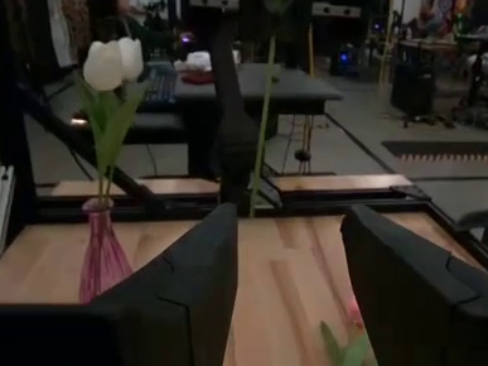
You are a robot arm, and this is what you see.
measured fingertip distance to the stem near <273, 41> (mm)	297
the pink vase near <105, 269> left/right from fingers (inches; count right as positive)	-7
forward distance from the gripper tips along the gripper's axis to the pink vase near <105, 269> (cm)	29
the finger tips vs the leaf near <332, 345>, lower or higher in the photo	higher
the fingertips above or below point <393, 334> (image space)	above
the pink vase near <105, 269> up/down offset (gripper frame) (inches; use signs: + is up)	-9
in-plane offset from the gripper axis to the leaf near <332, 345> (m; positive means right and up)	+0.07, -0.31
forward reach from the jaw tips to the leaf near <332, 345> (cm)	25
